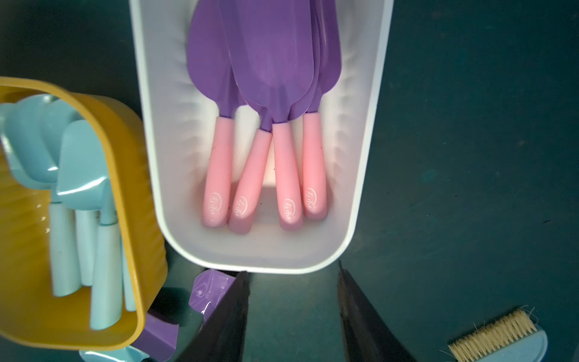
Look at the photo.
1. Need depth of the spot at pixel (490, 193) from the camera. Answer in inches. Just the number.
9.1
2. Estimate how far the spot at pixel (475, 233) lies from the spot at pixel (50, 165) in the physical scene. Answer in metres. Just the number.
0.452
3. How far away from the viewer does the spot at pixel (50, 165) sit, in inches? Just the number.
7.3
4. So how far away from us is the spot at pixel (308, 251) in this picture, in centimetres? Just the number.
19.0
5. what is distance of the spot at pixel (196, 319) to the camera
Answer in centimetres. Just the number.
28.6
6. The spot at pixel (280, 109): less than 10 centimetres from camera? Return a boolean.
false
